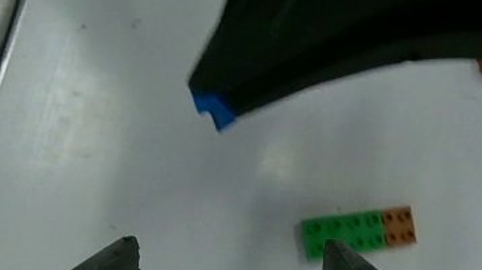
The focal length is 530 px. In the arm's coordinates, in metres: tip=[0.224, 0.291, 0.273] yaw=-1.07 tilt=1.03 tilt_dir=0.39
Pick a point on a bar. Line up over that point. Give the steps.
Bar: at (360, 229)
Going straight down, the gripper lands at: (181, 258)
Offset right in the picture ≈ 0.138 m
Offset up in the picture ≈ 0.023 m
Picture right, in the arm's axes = (cos(yaw), sin(yaw)) = (cos(-1.07), sin(-1.07)) = (0.480, -0.877)
Picture up, in the arm's axes = (-sin(yaw), cos(yaw)) = (0.877, 0.480)
Move = offset right × picture right + offset up × picture up = 0.138 × (0.480, -0.877) + 0.023 × (0.877, 0.480) = (0.086, -0.110) m
New position = tip + move = (0.224, 0.291) + (0.086, -0.110) = (0.310, 0.181) m
Length of the move = √(0.086² + (-0.110)²) = 0.140 m
Already lined up (within 0.02 m)? 0.140 ≥ 0.02, so no
